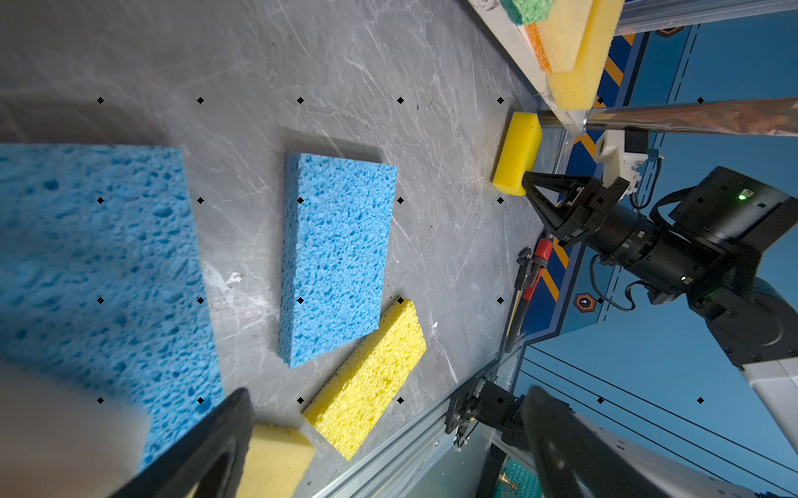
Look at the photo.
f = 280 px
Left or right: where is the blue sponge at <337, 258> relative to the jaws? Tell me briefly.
Confirmed: left.
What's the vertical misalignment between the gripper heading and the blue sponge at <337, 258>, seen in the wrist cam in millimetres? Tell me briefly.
About 2 millimetres up.
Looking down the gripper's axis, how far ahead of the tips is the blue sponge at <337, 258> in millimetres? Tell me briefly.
92 millimetres.
